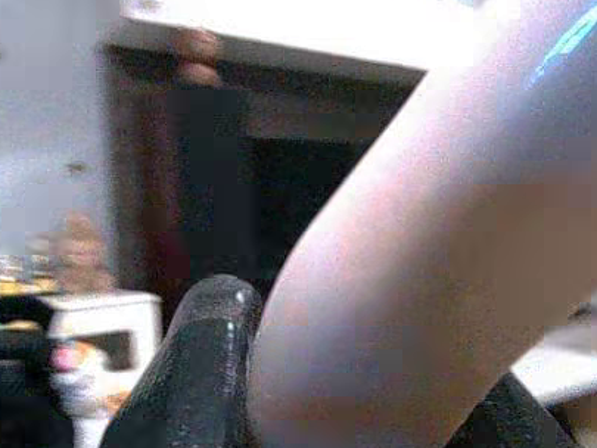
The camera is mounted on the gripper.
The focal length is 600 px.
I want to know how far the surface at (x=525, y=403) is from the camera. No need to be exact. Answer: 0.06 meters.
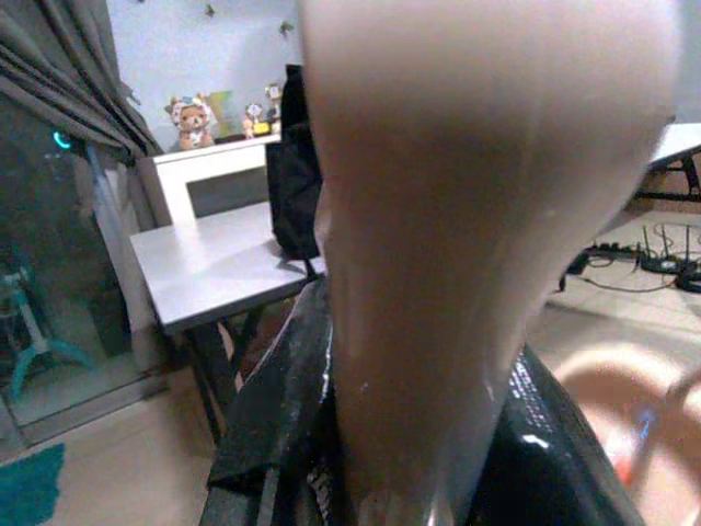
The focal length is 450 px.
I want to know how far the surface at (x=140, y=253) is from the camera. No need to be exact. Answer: 0.83 meters.
